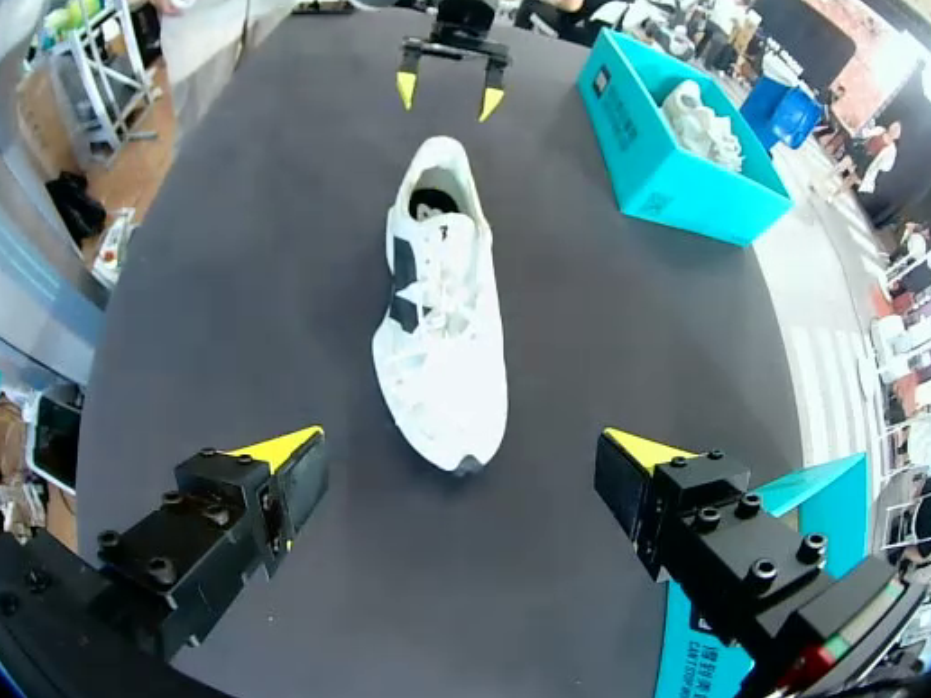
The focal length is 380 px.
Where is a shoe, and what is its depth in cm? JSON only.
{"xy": [442, 307], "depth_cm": 29.1}
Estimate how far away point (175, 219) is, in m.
0.359
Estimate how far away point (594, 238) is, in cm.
47.0
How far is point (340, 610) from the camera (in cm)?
23.1
